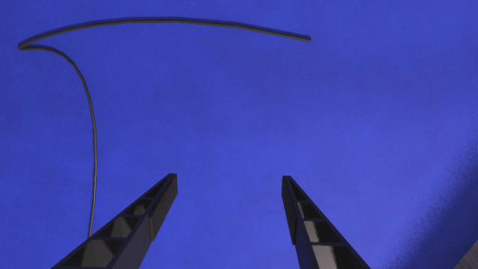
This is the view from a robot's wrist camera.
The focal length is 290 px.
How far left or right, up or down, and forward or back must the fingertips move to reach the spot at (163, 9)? 3.4 inches left, 4.5 inches up, 8.1 inches forward.
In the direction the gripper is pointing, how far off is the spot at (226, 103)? Around 8.0 inches.
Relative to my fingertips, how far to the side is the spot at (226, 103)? 0.7 inches left.
